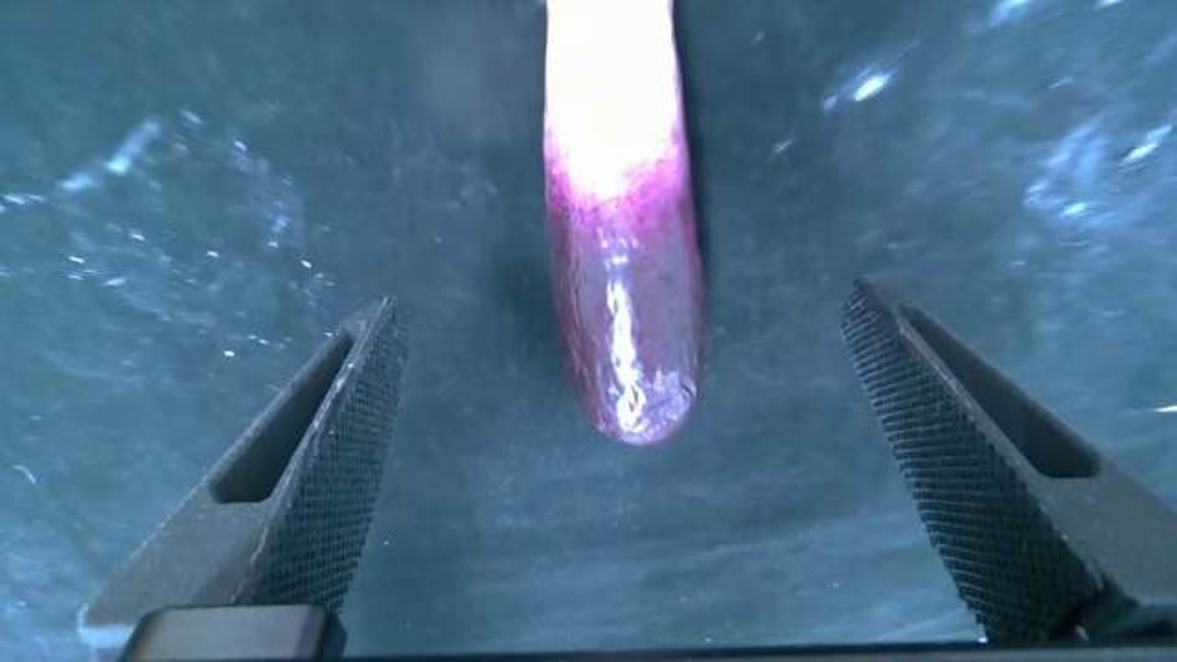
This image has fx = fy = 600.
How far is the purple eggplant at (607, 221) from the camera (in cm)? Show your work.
Physical size: about 3.8 cm
Edge pixels: (548, 227), (694, 213)
Size in the image = sqrt((694 - 548)^2 + (227 - 213)^2) = 147 px
Depth = focal length * physical size / size in the image = 600 * 3.8 / 147 = 15.5 cm
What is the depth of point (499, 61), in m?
0.16
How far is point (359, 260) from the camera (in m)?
0.19
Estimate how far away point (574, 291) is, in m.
0.16
